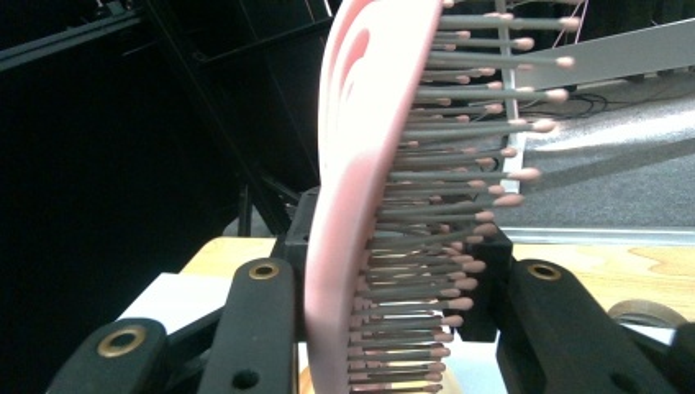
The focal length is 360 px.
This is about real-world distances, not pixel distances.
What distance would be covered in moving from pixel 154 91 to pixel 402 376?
1.31 metres

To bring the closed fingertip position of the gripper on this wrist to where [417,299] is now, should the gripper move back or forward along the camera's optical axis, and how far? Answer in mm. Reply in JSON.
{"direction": "back", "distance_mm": 37}

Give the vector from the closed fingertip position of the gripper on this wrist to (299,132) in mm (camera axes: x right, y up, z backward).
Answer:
(-181, 238, -1177)

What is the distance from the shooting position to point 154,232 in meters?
1.18

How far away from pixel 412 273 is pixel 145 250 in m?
1.28

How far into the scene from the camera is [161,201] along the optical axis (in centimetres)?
119.6

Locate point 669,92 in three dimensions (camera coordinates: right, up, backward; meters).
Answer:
(1.349, 0.432, -1.481)

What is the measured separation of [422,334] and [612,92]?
6.655ft

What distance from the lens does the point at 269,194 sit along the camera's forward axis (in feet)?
4.84

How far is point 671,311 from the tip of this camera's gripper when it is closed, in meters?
0.29

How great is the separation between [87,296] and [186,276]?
0.75 m

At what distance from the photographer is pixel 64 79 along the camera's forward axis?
0.94 m

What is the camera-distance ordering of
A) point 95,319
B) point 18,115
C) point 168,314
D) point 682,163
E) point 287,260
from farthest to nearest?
point 682,163 > point 95,319 > point 18,115 > point 168,314 > point 287,260

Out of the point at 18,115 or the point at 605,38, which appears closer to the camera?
the point at 18,115

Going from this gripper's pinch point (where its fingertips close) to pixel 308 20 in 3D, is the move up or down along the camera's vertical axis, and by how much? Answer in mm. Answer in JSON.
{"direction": "up", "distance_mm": 519}

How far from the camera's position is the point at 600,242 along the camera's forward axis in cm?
103.3

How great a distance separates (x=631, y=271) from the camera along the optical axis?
30.2 cm

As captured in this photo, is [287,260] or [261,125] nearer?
[287,260]

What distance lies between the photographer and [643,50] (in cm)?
124.4

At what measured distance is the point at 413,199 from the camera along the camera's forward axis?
0.231ft

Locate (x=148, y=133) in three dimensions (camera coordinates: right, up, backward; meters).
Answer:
(-0.642, 0.202, -1.149)

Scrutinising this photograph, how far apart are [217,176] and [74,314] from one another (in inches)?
24.97

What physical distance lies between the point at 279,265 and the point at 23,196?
1125 mm

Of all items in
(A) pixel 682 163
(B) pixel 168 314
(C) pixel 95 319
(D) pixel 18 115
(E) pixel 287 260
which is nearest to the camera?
(E) pixel 287 260

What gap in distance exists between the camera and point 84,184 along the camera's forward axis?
99.4cm

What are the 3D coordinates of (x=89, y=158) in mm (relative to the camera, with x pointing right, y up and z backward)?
(-730, 107, -1003)
